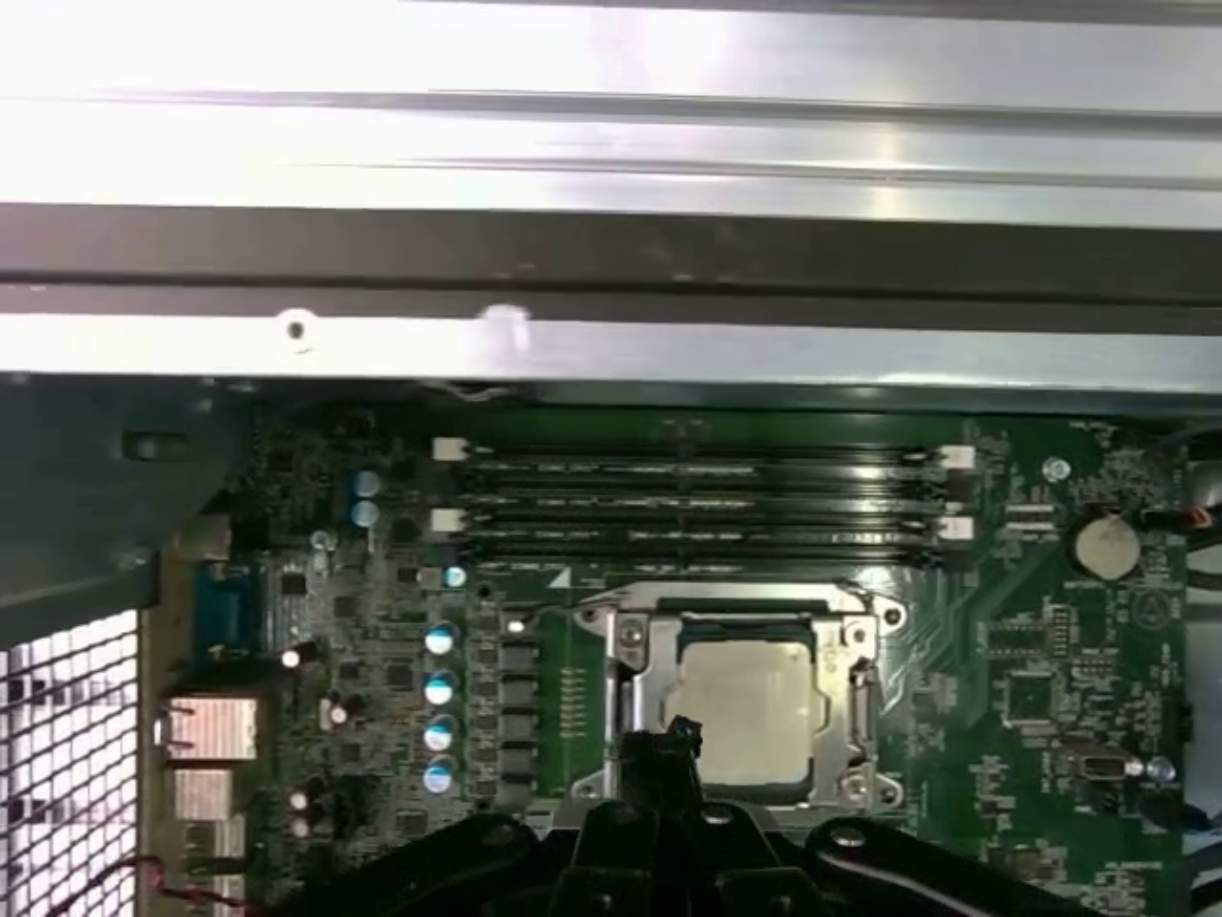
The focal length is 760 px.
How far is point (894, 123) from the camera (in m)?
0.256
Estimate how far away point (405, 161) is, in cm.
25.0
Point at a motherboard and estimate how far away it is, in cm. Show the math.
Location: (913, 616)
Edge pixels: (198, 646), (1183, 664)
Apparent size = √((1183 − 198)² + (664 − 646)²) = 985 px
True size ≈ 30.6 cm
Distance from the camera = focal length × true size ÷ apparent size = 760 × 30.6 ÷ 985 = 23.6 cm
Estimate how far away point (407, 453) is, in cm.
23.3
